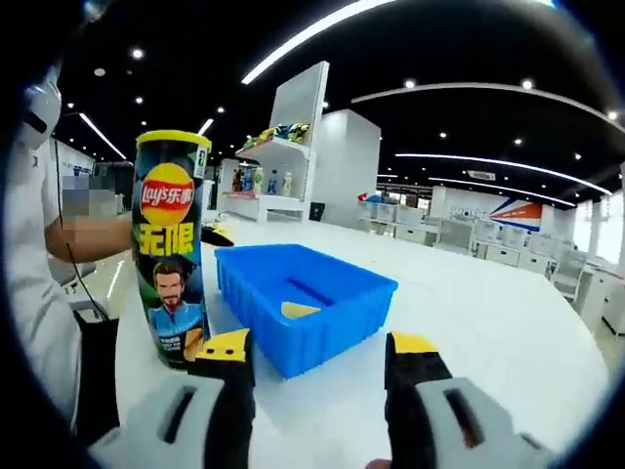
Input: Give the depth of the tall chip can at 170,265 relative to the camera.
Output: I'd estimate 116 mm.
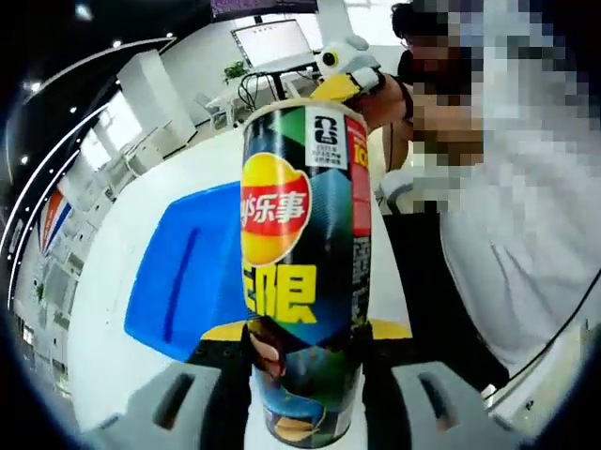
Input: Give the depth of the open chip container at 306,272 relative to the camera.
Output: I'd estimate 68 mm.
